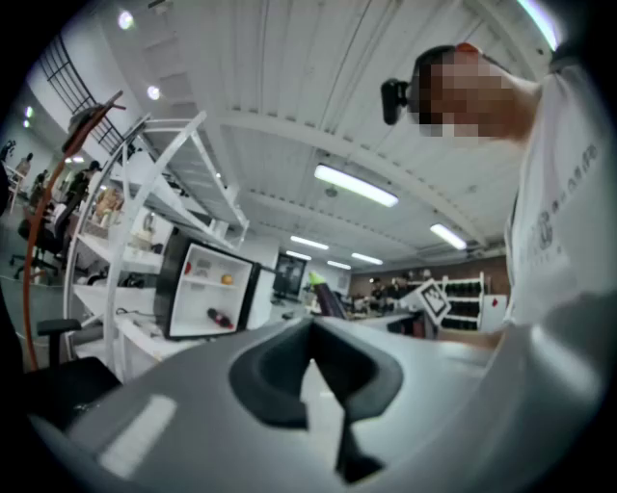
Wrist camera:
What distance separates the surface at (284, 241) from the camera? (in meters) approximately 5.520 m
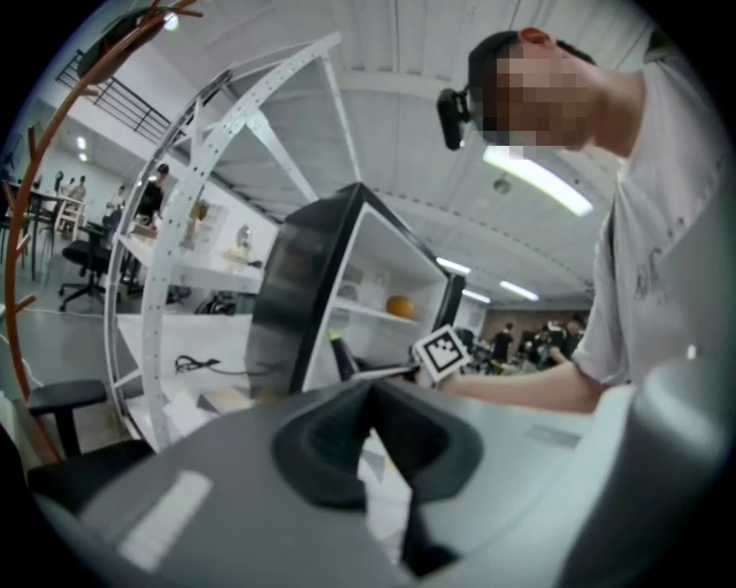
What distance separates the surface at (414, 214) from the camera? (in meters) approximately 2.714 m
